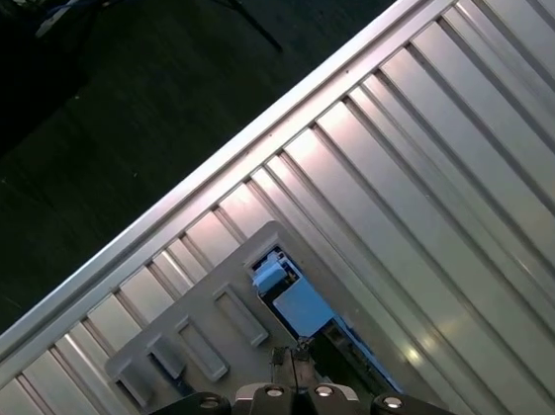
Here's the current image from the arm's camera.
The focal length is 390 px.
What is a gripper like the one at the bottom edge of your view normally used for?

It is used for grasping and moving objects.

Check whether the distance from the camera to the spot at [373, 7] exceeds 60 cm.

Yes

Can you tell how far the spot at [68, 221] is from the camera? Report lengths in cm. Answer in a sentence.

Looking through the camera, the spot at [68, 221] is about 116.4 cm away.

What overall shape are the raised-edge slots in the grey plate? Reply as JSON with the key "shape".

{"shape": "rectangular"}

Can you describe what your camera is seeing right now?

A grey plate with several slots and a blue part in one of them lies on a ridged metal surface, with a dark floor beyond its edge and part of a gripper at the bottom.

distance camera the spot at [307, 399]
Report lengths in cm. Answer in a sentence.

The photo places the spot at [307, 399] at a depth of 11.7 cm.

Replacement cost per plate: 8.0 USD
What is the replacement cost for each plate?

8.0 USD

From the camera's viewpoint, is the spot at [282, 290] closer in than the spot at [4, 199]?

Yes

